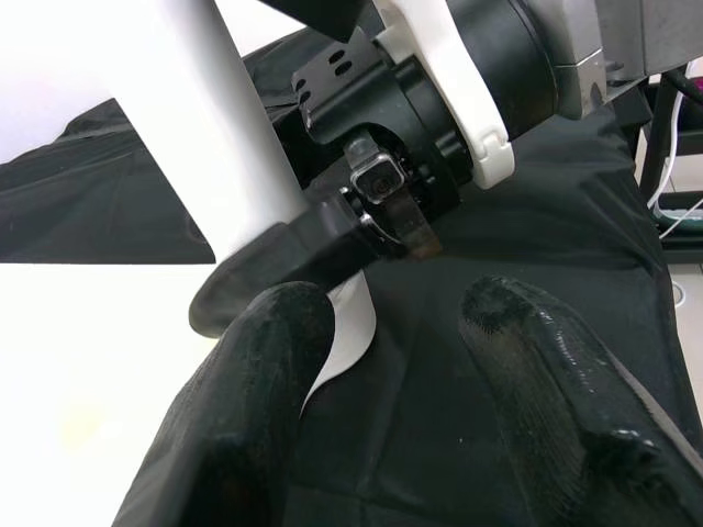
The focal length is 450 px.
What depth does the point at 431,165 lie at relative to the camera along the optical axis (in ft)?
0.38

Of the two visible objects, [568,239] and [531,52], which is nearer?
[531,52]

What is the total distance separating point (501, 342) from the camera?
7.9cm

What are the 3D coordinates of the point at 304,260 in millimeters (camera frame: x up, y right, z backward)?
(1, -14, -118)

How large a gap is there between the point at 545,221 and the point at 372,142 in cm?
14.1

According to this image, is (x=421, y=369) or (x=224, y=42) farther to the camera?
(x=421, y=369)

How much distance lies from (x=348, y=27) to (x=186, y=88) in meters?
0.05

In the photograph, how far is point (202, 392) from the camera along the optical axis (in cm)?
6.3

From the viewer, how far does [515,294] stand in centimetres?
8.1

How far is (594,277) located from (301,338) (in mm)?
165

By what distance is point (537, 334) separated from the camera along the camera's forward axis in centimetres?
6.9

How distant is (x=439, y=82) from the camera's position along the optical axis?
0.11 metres

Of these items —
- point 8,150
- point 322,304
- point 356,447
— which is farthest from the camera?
point 8,150

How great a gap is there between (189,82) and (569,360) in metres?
0.11

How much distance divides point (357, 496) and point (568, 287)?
126 millimetres

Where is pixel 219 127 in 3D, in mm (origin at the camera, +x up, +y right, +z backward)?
(38, -39, -125)

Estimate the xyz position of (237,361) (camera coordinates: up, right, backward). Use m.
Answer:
(-0.015, -0.018, -0.067)

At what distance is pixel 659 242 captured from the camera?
0.671 ft

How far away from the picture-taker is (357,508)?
15.7cm

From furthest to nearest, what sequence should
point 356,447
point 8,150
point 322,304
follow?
point 8,150 → point 356,447 → point 322,304

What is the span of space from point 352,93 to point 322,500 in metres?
0.14

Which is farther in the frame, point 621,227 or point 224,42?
point 621,227

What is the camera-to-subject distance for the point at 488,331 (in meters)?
0.08
